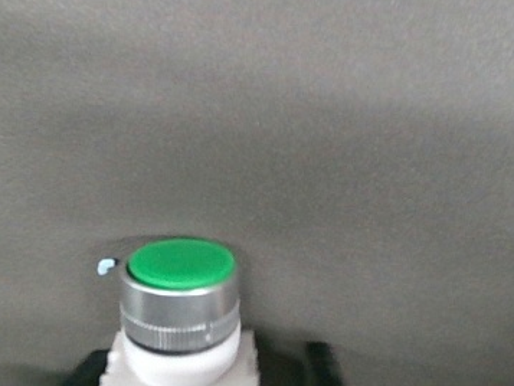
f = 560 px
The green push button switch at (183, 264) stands 26 mm high.
